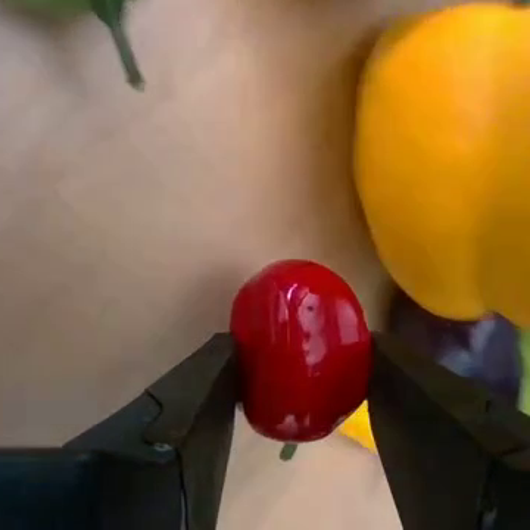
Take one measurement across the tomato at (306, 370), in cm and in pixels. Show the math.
Actual size ~ 3.9 cm
Endpoints: (289, 261), (317, 438)
Apparent size = sqrt((317 - 289)**2 + (438 - 261)**2) = 179 px
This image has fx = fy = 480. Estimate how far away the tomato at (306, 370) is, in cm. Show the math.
Depth = focal length * actual size / apparent size = 480 * 3.9 / 179 = 10.5 cm
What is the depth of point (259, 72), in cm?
11.0
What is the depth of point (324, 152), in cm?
13.1
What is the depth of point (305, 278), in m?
0.10
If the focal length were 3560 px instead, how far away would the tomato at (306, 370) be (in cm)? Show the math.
Depth = focal length * actual size / apparent size = 3560 * 3.9 / 179 = 77.6 cm
